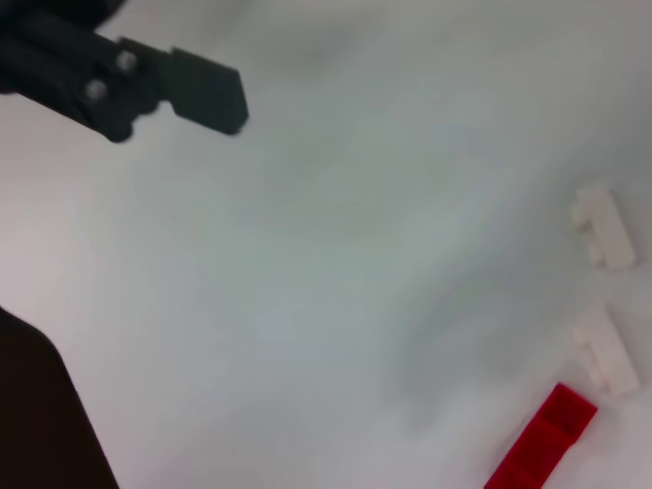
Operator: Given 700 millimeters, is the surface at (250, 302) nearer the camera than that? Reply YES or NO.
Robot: YES.
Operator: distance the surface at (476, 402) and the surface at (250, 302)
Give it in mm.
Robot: 107 millimeters.
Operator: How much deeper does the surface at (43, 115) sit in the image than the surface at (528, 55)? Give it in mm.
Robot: 83 millimeters.
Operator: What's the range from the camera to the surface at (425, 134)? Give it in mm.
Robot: 272 millimeters.
